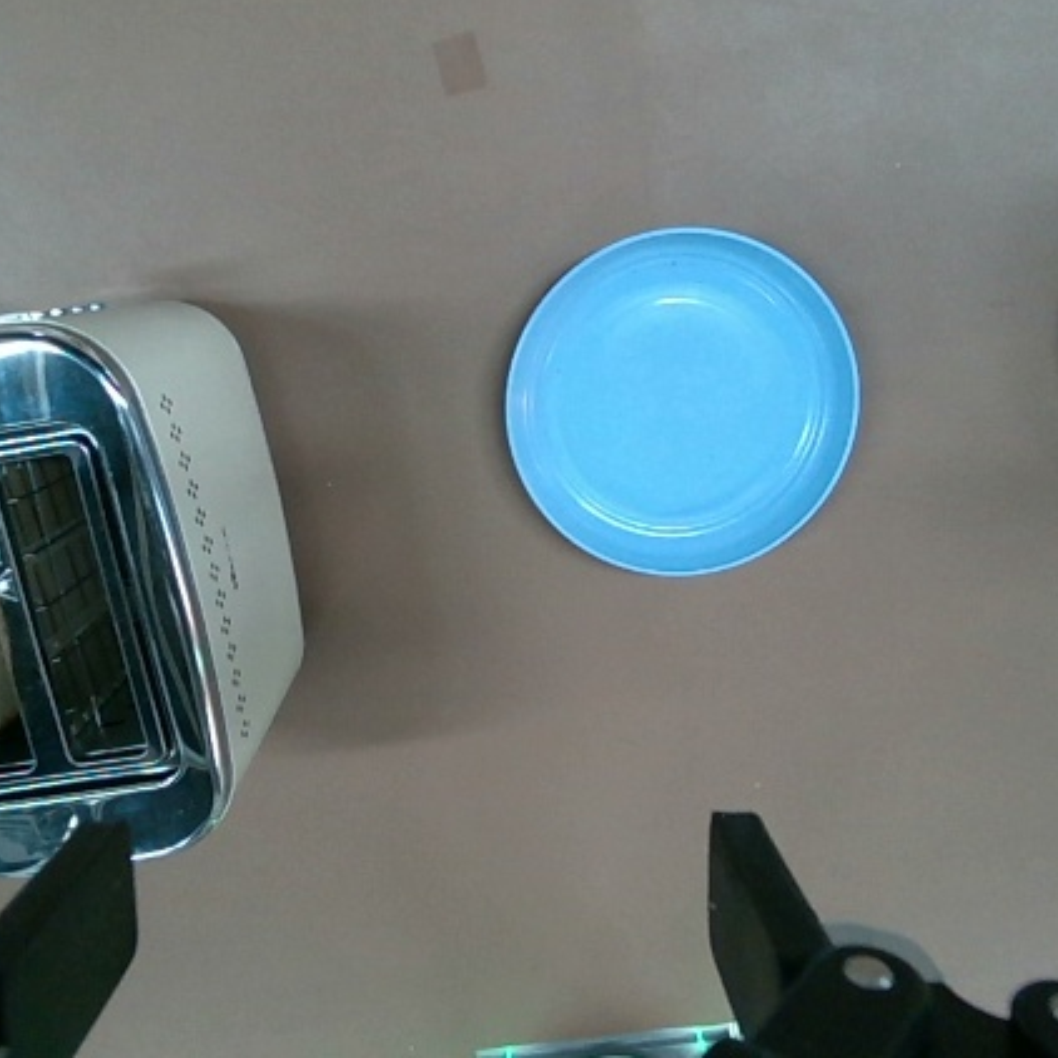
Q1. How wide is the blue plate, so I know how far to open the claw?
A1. 19.8 centimeters

